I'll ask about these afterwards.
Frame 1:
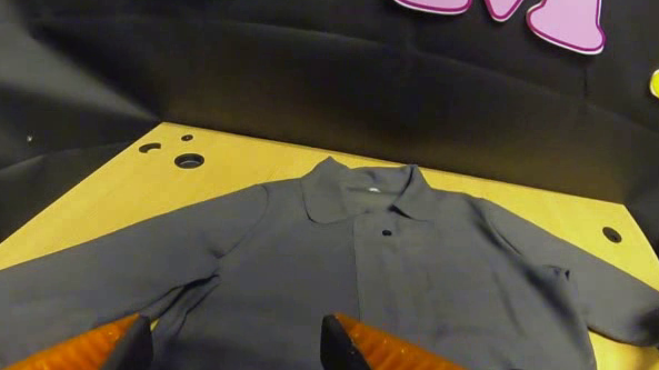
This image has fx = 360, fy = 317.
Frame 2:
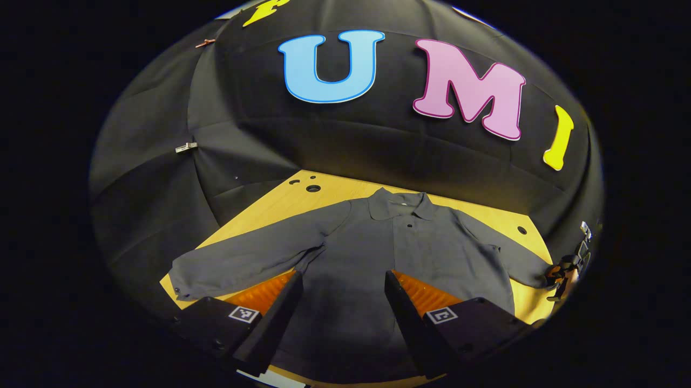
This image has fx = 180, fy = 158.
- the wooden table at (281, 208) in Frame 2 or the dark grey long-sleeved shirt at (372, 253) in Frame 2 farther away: The wooden table
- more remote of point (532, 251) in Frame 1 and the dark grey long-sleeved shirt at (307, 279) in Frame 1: Point (532, 251) in Frame 1
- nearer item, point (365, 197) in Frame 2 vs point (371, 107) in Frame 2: Point (371, 107) in Frame 2
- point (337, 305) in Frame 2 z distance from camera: 246mm
